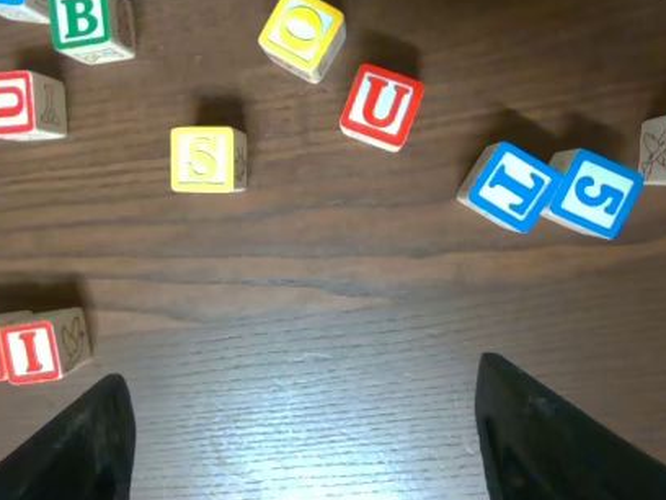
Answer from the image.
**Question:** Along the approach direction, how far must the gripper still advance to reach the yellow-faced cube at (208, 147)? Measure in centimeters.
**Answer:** 16.5 cm ahead.

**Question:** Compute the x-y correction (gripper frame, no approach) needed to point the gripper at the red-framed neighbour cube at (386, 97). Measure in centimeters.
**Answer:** Shift 4.2 cm to the right and 2.2 cm up.

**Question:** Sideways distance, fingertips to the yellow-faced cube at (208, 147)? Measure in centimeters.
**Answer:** Probably 3.8 cm to the left.

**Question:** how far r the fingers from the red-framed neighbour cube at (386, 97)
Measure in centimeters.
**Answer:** approx 17.0 cm

